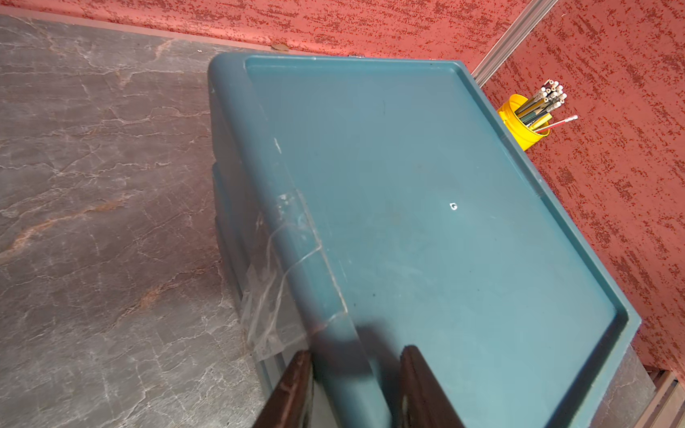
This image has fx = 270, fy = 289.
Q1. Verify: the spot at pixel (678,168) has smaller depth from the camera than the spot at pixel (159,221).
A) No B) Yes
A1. A

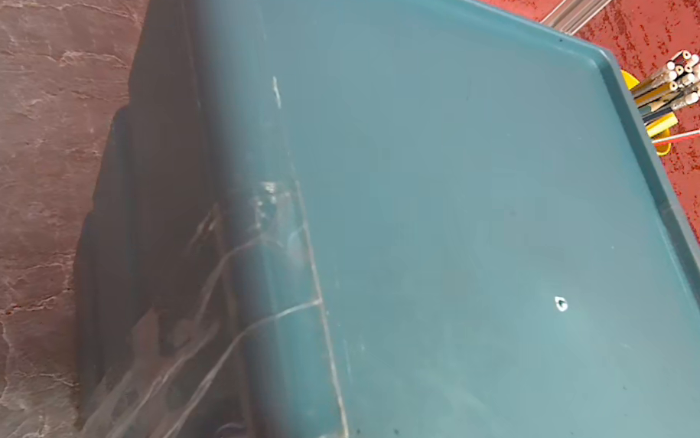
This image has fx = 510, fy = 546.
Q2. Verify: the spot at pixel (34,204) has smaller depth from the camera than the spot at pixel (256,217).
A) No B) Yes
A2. A

